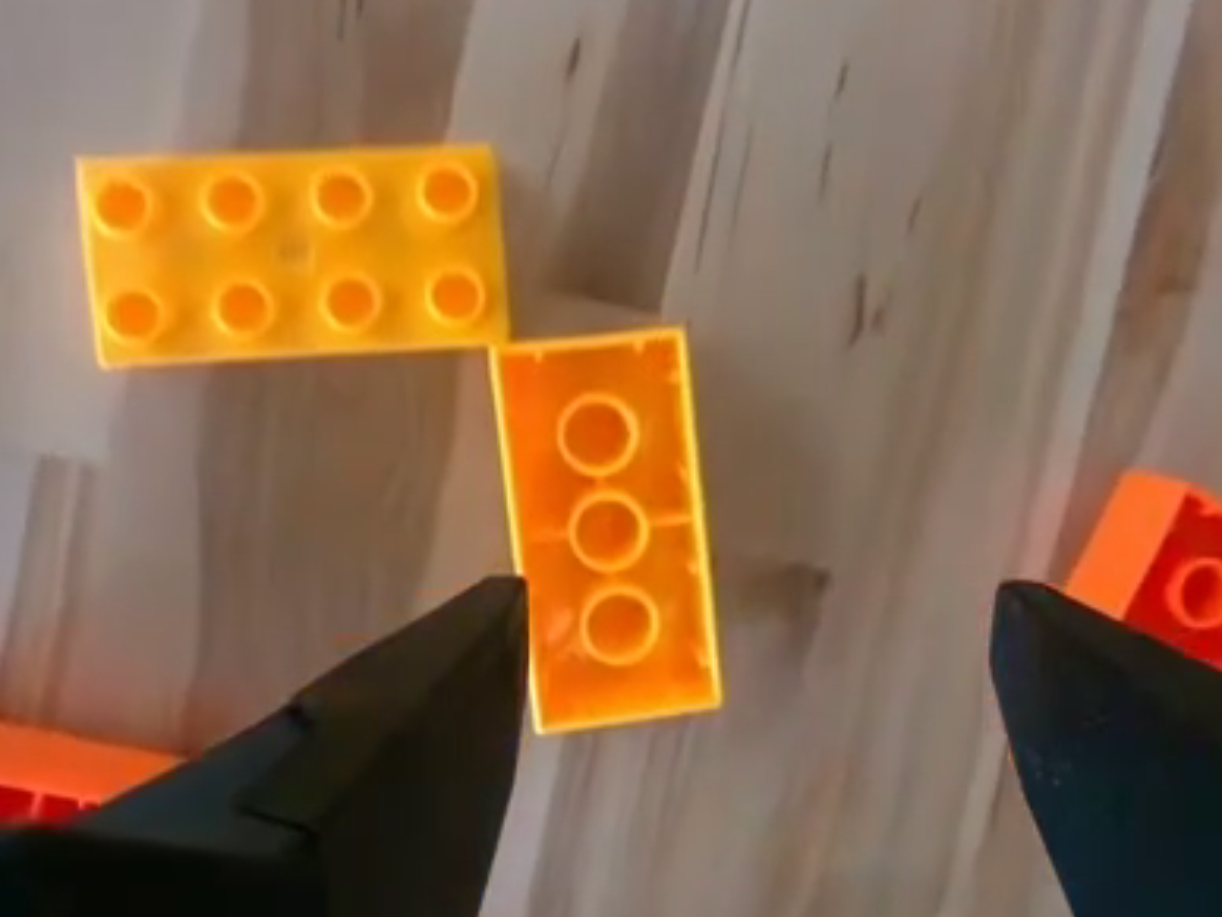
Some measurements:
At its longest, the yellow block near (x=262, y=253) measures roughly 6cm.
The true width of the yellow block near (x=262, y=253) is 3cm.
From the orange block near (x=1188, y=571) to the yellow block near (x=262, y=253) it is 17cm.
